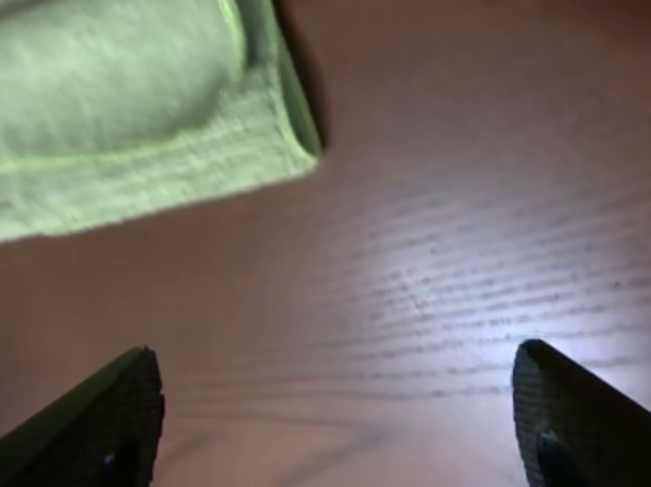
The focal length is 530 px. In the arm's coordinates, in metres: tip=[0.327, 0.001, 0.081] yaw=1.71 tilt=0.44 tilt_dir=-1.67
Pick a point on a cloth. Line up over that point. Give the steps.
Cloth: pixel (68, 98)
Going straight down, the gripper lands at: (445, 214)
Offset right in the picture ≈ -0.150 m
Offset up in the picture ≈ 0.031 m
Picture right, in the arm's axes = (cos(yaw), sin(yaw)) = (cos(1.71), sin(1.71)) = (-0.139, 0.990)
Picture up, in the arm's axes = (-sin(yaw), cos(yaw)) = (-0.990, -0.139)
Move = offset right × picture right + offset up × picture up = -0.150 × (-0.139, 0.990) + 0.031 × (-0.990, -0.139) = (-0.010, -0.153) m
New position = tip + move = (0.327, 0.001) + (-0.010, -0.153) = (0.317, -0.152) m
Distance to move = √((-0.010)² + (-0.153)²) = 0.153 m
Already lined up (within 0.02 m)? 0.153 ≥ 0.02, so no
